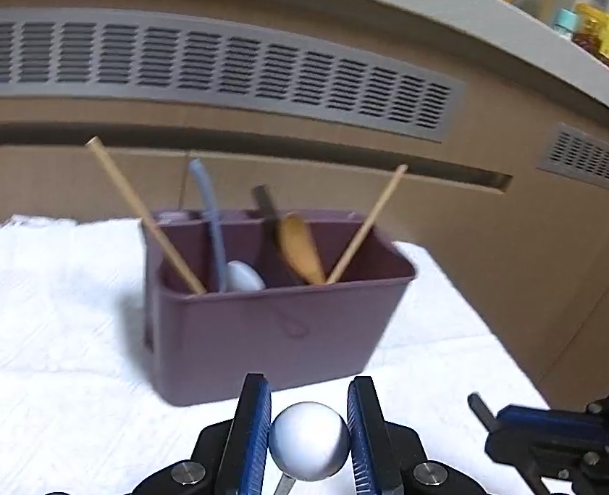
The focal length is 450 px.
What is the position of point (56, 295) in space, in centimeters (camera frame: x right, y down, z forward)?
(-21.4, 3.9, 34.1)

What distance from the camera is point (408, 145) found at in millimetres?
500

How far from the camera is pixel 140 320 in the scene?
0.350 meters

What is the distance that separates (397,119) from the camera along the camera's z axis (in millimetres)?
474

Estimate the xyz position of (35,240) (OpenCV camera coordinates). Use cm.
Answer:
(-26.4, -1.0, 38.1)

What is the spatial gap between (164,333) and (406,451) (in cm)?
20.1

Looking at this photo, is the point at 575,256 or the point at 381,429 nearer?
the point at 381,429

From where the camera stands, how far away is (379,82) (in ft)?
1.445

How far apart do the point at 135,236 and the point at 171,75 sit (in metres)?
0.164

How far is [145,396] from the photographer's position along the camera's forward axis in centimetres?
29.2

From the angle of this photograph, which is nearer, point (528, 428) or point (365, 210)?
point (528, 428)

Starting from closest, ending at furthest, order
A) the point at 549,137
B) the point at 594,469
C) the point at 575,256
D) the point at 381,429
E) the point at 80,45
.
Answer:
the point at 381,429 → the point at 594,469 → the point at 80,45 → the point at 549,137 → the point at 575,256

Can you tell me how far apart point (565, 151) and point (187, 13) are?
1.854 feet

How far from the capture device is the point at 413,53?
0.433m

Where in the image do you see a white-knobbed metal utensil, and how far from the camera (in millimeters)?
(311, 440), 99 millimeters

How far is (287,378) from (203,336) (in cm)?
9.2

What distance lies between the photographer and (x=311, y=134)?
0.453 m

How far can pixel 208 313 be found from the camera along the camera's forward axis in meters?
0.251
